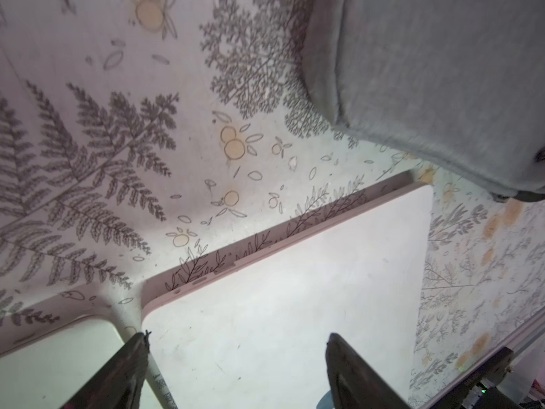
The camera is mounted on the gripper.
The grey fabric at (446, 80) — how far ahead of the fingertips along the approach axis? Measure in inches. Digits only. 2.5
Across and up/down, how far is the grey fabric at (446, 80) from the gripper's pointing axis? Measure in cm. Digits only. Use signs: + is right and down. (10.0, -9.0)
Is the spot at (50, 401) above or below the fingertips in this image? below
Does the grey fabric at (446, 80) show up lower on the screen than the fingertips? no
